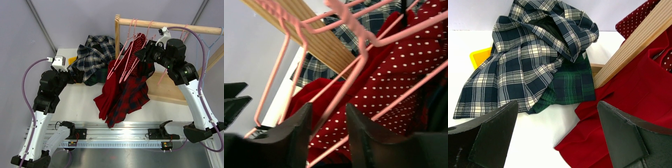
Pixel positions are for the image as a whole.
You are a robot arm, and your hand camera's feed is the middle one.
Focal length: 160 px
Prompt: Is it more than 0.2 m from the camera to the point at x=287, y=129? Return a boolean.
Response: False

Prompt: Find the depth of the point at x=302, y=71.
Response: 0.684 m

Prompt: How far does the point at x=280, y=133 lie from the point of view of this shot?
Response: 0.077 m

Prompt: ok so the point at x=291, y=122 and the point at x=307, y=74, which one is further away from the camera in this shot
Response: The point at x=307, y=74

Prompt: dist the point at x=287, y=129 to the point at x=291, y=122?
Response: 0.012 m

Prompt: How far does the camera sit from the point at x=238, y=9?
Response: 0.682 m

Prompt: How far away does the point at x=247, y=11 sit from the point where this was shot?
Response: 0.713 m

